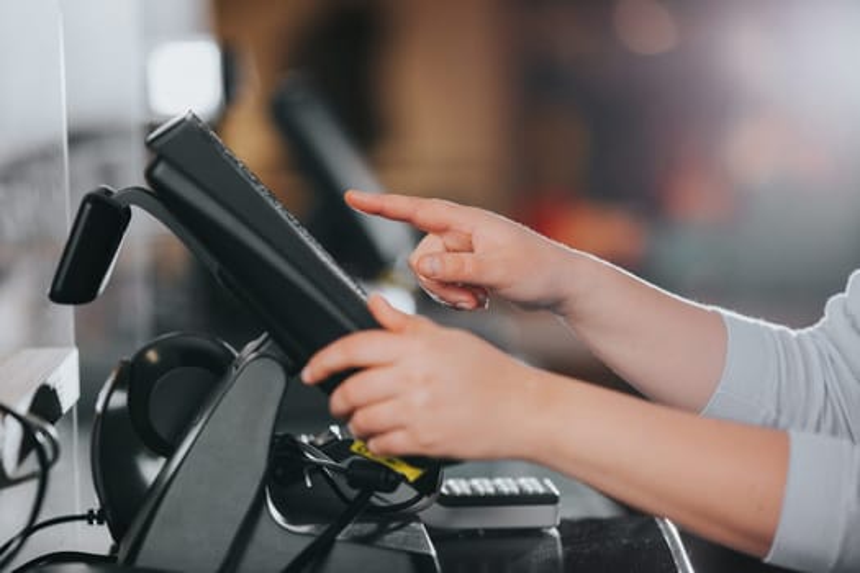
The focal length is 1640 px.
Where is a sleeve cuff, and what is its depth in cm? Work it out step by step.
Pixel: (744, 374)
Edges: (742, 421), (747, 318)
Size in the image = √((747 - 742)² + (421 - 318)²) = 103 px
Actual size ≈ 10.0 cm
Depth = focal length × actual size / size in the image = 1640 × 10.0 / 103 = 159.2 cm
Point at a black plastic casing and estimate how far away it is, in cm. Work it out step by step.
Pixel: (254, 241)
Edges: (159, 130), (336, 382)
Size in the image = √((336 - 159)² + (382 - 130)²) = 308 px
Actual size ≈ 22.8 cm
Depth = focal length × actual size / size in the image = 1640 × 22.8 / 308 = 121.4 cm
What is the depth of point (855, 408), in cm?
158.6
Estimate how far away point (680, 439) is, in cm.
120.2
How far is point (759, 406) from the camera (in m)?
1.584
